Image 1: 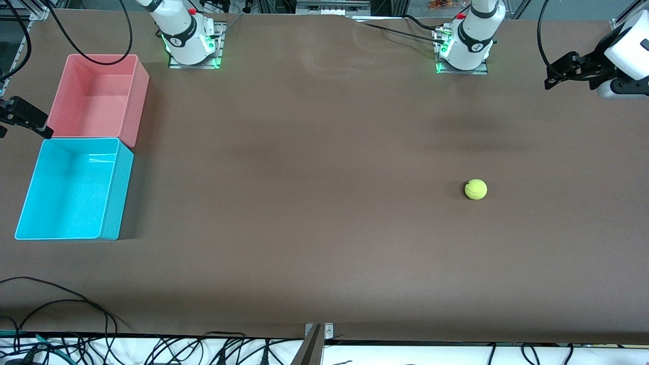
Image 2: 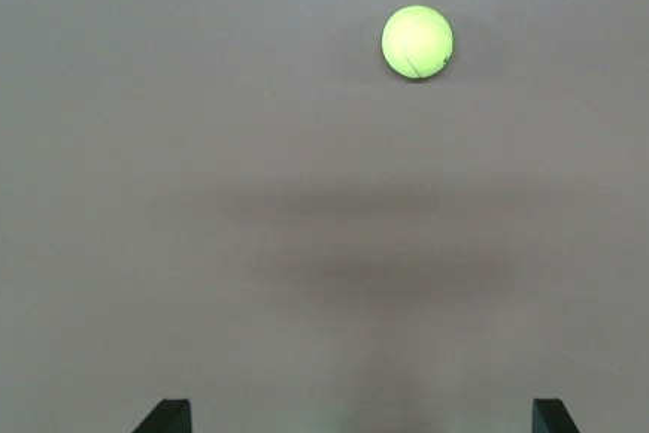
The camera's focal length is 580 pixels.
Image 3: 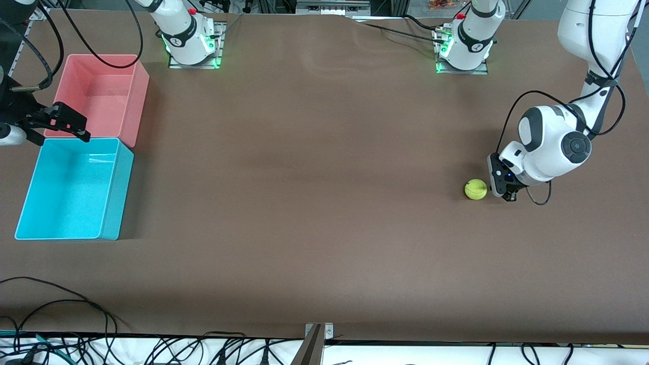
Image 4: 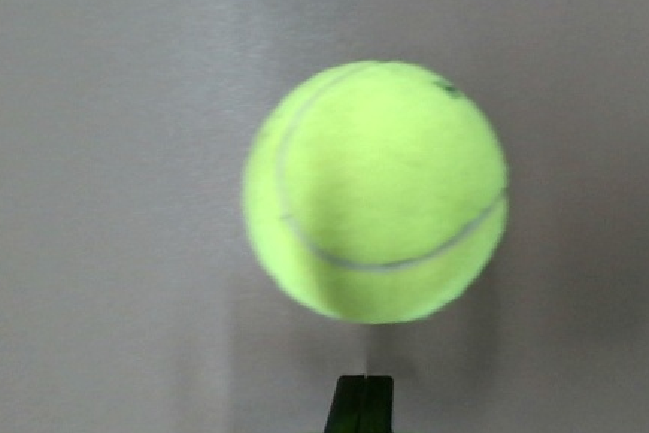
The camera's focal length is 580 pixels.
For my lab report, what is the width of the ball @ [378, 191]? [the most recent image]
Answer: 63 mm
